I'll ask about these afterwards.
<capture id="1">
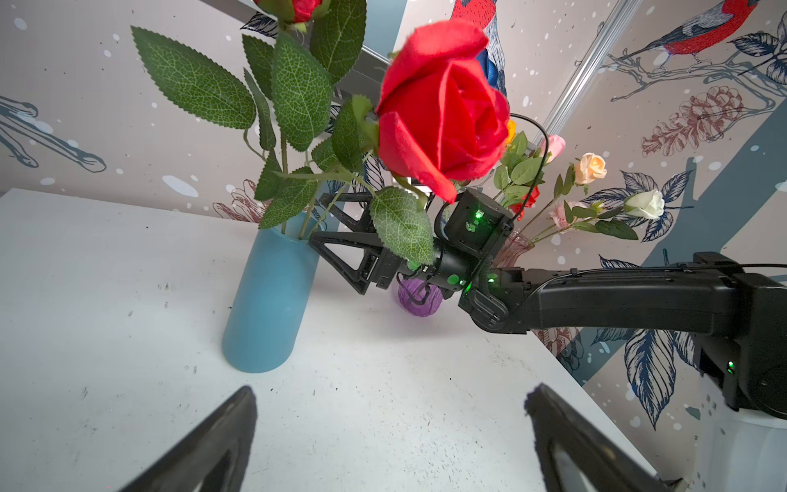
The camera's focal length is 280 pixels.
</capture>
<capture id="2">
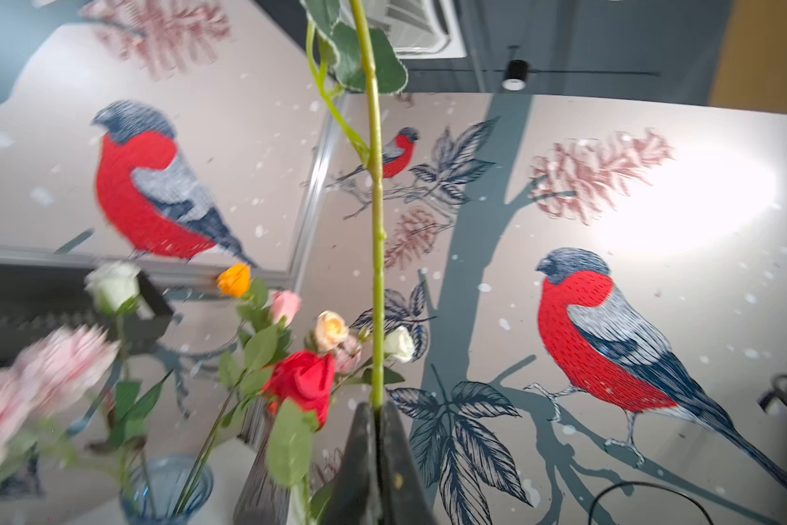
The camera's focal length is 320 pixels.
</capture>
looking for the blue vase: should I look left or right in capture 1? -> left
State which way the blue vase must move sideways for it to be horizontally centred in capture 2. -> right
